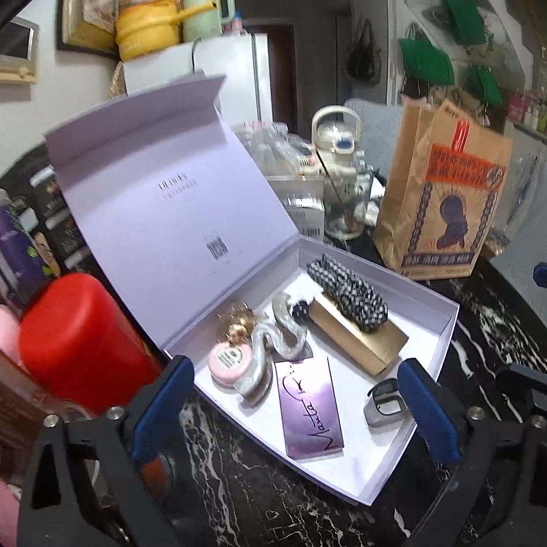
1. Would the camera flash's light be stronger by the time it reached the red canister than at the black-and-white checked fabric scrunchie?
Yes.
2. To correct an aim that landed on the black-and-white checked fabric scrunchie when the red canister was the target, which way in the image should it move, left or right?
Left.
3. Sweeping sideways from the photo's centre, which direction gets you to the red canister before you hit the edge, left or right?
Left.
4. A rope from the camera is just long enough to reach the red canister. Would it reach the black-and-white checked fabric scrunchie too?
No.
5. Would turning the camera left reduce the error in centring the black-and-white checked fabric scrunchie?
No.
